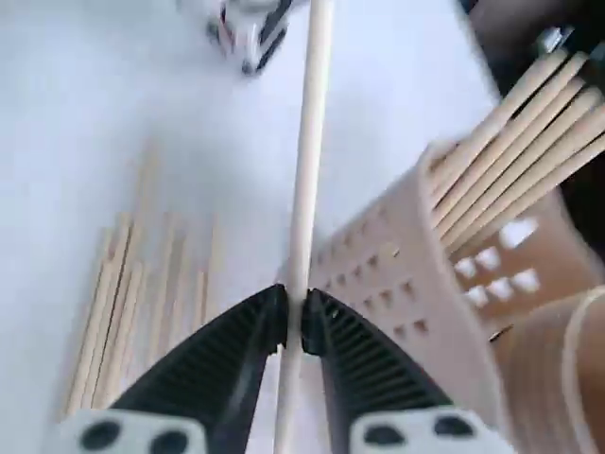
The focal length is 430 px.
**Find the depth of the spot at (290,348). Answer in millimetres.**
133 mm

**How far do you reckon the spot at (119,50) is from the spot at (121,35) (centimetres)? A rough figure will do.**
1 cm

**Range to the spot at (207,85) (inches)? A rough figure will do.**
11 in

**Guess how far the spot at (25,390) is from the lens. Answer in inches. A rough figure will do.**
8 in

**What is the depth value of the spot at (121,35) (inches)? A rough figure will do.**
11 in

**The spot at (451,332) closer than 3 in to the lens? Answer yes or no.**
no

